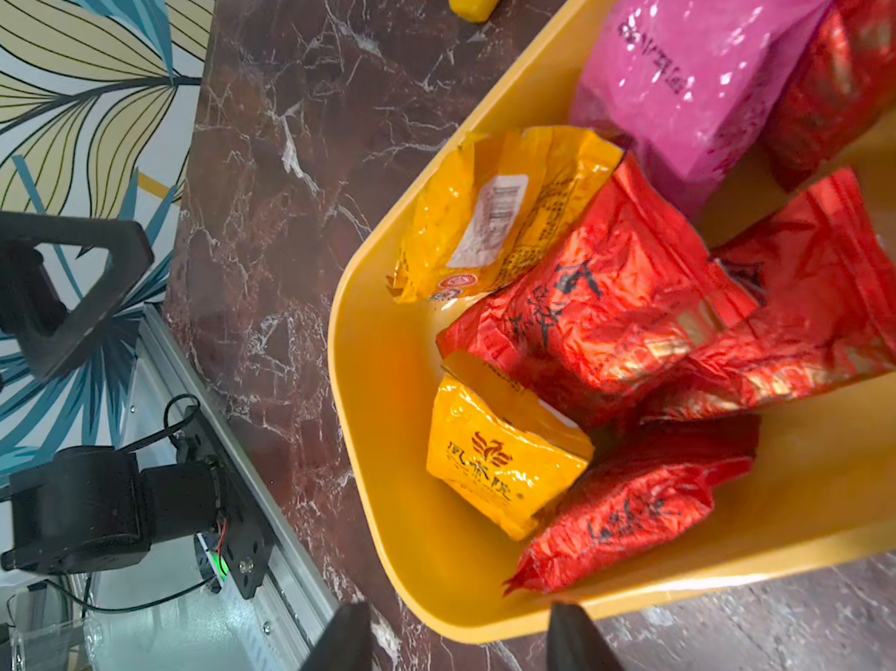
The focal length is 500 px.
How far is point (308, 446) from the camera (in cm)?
39.2
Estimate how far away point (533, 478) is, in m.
0.170
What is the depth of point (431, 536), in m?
0.236
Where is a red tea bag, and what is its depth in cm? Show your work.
Position in the image: (628, 297)
Endpoints: (540, 260), (652, 389)
Size in the image = sqrt((652 - 540)^2 + (389 - 260)^2) = 171 px
True size ≈ 5.3 cm
Depth = focal length * true size / size in the image = 500 * 5.3 / 171 = 15.5 cm
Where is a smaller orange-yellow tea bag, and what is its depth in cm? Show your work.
Position in the image: (510, 451)
Endpoints: (435, 396), (560, 494)
Size in the image = sqrt((560 - 435)^2 + (494 - 396)^2) = 159 px
True size ≈ 5.3 cm
Depth = focal length * true size / size in the image = 500 * 5.3 / 159 = 16.7 cm
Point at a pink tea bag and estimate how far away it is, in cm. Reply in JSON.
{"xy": [717, 13], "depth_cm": 12.0}
